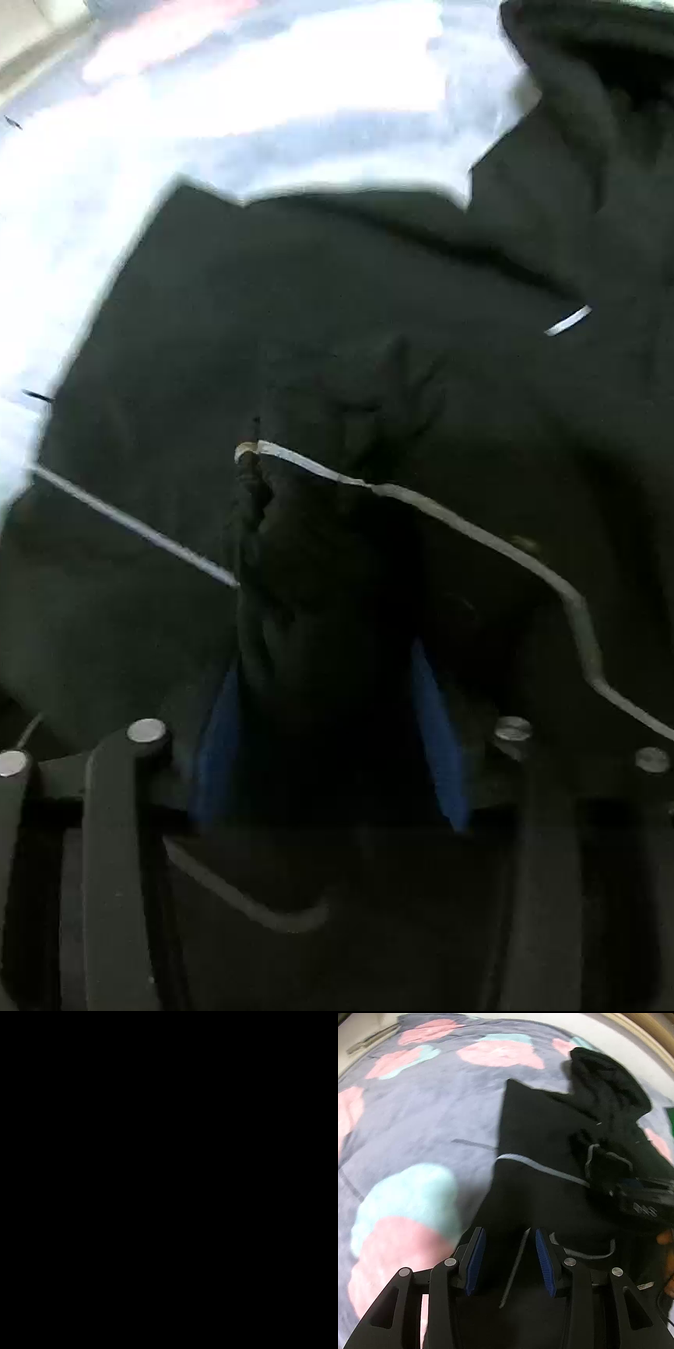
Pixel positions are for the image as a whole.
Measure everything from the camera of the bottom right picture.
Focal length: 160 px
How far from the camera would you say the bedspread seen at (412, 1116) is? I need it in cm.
~23.0 centimeters.
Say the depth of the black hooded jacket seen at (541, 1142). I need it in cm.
~22.3 centimeters.
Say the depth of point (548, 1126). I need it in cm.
~23.9 centimeters.
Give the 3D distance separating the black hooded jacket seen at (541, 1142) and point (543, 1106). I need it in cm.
~8.1 centimeters.
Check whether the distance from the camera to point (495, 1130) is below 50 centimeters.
Yes.
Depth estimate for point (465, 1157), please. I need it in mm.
~219 millimeters.
